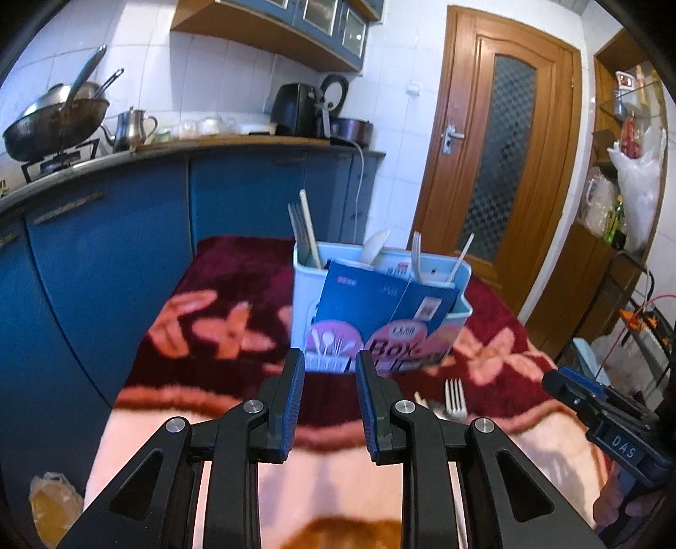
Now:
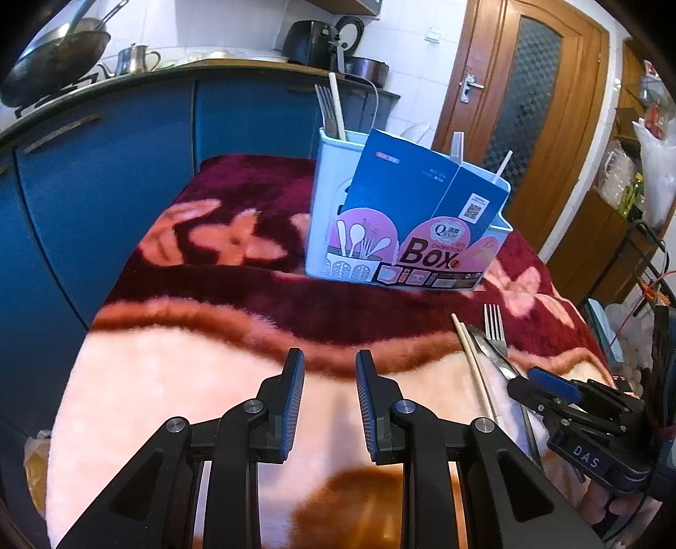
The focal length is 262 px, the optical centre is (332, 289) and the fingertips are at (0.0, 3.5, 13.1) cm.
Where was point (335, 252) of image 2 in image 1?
[312, 352]
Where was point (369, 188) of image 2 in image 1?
[334, 305]
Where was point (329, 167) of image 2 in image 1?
[301, 289]
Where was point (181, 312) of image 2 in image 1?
[191, 399]
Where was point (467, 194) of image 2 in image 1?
[419, 299]
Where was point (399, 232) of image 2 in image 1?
[362, 335]
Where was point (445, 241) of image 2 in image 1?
[404, 338]
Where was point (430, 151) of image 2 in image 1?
[384, 269]
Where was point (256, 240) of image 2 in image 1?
[249, 333]
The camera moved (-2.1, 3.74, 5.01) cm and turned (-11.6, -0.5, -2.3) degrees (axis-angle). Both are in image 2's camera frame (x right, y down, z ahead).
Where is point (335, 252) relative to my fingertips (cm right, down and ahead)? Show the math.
Same point in image 1: (312, 352)
Lens distortion: small
Corrected for the turn = (312, 352) rotated by (11.6, 0.5, 2.3) degrees = (313, 297)
Shift in y = 297 - 252 = 45 px
Pixels from centre = 297 - 289 = 8 px
Depth = (focal length * move down - pixels from centre * move ahead) / shift = (262 * 3.74 - 8 * 5.01) / 45 = (979.88 - 40.08) / 45 = 939.8 / 45 = 20.9 cm
Right of the camera = (x - centre x) * depth / focal length = (335 - 332) * 20.9 / 262 = 0.2 cm
Down from the camera = (y - centre y) * depth / focal length = (252 - 289) * 20.9 / 262 = -3.0 cm
From the fingertips = (right, down, depth) - fingertips = (0.2, -3.0, 20.9) - (0.0, 3.5, 13.1) = (0.2, -6.5, 7.8) cm
Would closing now pinch that exact spot? no
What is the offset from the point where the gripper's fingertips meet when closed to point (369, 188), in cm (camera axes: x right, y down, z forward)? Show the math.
Same point in image 1: (334, 305)
Lens distortion: too large to triangulate
Estimated depth ~ 16.4 cm
Right of the camera ~ 2.5 cm
Down from the camera ~ -6.7 cm
From the fingertips = (right, down, depth) - fingertips = (2.5, -6.7, 16.4) - (0.0, 3.5, 13.1) = (2.5, -10.2, 3.3) cm
Would closing now pinch that exact spot? no
